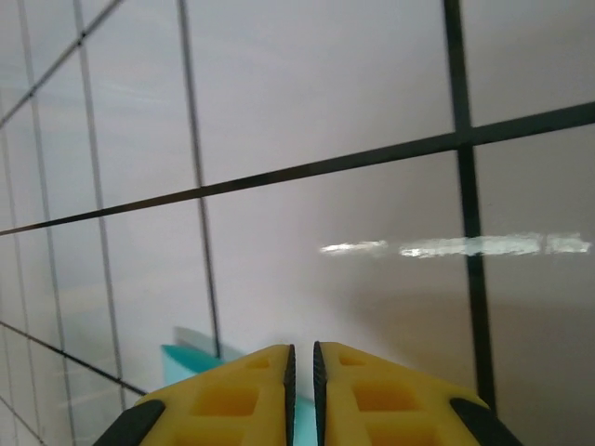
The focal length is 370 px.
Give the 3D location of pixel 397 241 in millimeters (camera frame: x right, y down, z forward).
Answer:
(26, 4, 94)

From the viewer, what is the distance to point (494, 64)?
76mm

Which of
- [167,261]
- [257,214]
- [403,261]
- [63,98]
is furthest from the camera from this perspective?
[63,98]

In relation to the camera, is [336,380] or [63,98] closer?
[336,380]

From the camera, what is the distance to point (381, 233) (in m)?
0.097

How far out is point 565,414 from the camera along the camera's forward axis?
0.241 feet

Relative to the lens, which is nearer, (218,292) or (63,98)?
(218,292)

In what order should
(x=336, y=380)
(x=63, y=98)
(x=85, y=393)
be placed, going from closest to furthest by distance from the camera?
(x=336, y=380), (x=63, y=98), (x=85, y=393)

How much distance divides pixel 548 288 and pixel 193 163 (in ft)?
0.408

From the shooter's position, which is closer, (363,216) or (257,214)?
(363,216)

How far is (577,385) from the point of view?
72 millimetres

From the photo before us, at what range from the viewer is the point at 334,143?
0.340 feet

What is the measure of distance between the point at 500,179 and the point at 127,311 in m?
0.190

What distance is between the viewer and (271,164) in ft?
0.393

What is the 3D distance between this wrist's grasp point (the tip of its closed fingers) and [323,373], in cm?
2.0

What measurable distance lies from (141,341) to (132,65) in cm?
13.8

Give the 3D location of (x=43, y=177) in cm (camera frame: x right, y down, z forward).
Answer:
(-19.2, -3.8, 27.5)

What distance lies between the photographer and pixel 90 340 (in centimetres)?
24.0

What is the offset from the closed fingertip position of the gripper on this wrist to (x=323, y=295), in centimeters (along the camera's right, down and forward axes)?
(0.6, -1.4, 1.8)

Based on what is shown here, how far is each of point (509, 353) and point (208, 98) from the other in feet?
0.409

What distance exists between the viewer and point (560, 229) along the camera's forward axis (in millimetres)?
71

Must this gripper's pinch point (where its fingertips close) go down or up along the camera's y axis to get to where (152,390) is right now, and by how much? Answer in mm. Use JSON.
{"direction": "down", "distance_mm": 51}

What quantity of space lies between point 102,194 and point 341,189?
0.529ft

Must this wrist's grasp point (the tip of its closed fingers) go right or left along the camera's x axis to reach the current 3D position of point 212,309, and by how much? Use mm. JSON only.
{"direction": "left", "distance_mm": 36}

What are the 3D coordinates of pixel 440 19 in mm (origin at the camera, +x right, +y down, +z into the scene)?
(32, -47, 82)

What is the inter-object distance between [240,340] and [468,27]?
4.73 inches

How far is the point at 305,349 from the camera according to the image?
0.118 m
